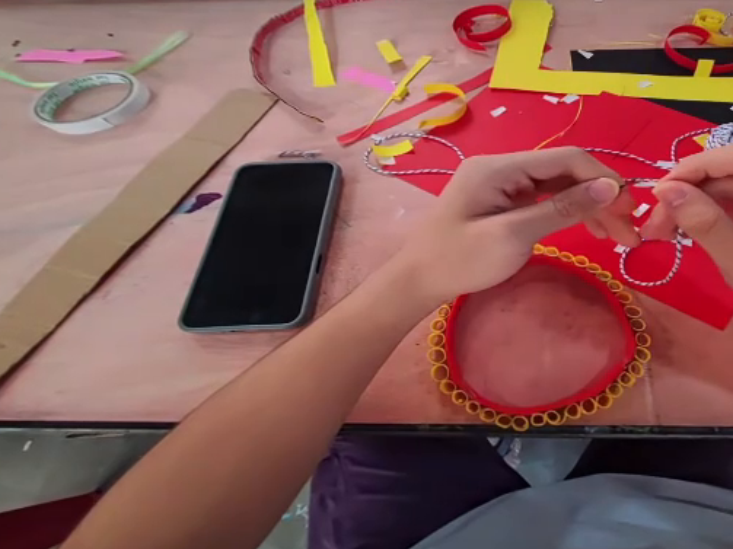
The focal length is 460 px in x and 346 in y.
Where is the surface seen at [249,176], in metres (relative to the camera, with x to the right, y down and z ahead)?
(-0.091, -0.105, 0.411)

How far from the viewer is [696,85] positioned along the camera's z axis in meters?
0.318

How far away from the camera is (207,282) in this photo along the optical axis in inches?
14.93

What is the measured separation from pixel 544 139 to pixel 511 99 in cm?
6.8

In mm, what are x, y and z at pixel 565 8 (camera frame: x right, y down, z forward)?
(199, -379, 402)

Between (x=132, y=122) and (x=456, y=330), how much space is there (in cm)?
39.6

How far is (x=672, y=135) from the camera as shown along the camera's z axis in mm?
310

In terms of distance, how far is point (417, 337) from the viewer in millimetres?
330

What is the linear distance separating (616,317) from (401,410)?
0.493 ft

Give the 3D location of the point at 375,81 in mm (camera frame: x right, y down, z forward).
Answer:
(0, -244, 432)

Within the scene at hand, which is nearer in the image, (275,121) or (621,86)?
(621,86)

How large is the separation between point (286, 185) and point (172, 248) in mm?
101

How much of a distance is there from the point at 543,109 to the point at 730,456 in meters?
0.483

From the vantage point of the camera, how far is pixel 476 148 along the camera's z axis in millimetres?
366

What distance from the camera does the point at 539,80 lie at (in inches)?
14.64

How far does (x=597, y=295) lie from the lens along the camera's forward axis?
0.968ft

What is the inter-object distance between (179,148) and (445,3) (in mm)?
336

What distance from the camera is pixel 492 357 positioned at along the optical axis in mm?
307

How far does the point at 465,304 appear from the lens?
0.328 metres

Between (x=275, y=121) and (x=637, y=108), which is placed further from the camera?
(x=275, y=121)
